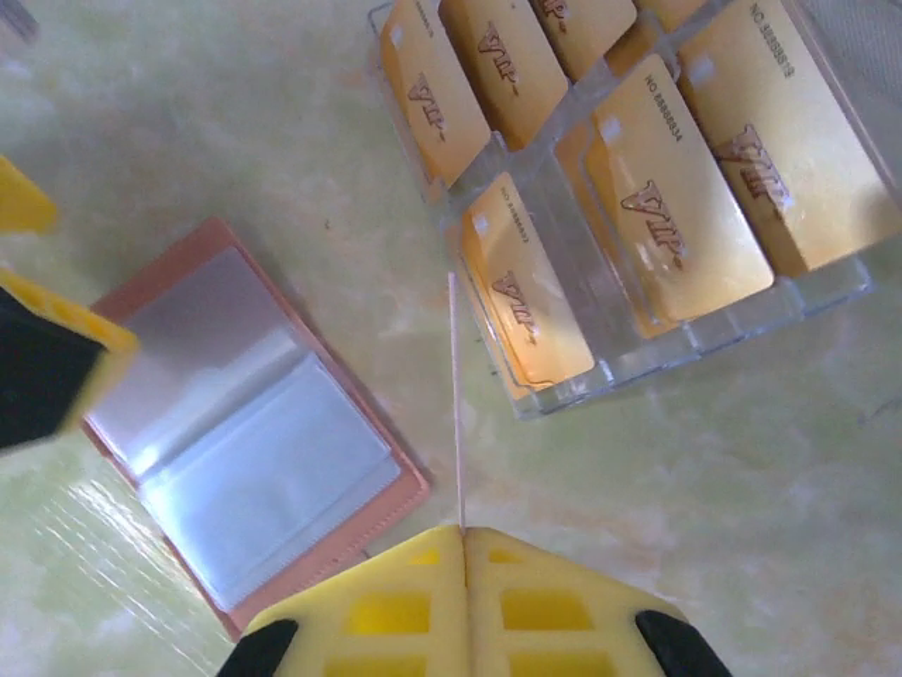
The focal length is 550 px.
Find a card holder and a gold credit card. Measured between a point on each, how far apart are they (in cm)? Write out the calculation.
Card holder: pixel (261, 461), depth: about 23.8 cm
Gold credit card: pixel (815, 200), depth: about 16.7 cm
Offset across the image: about 21.8 cm
Depth offset = 23.8 - 16.7 = 7.1 cm
Straight-line distance = sqrt(offset across the image^2 + depth offset^2) = sqrt(21.8^2 + 7.1^2) = 22.9 cm
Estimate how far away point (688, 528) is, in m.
0.246
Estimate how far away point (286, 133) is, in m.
0.273
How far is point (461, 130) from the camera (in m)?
0.233
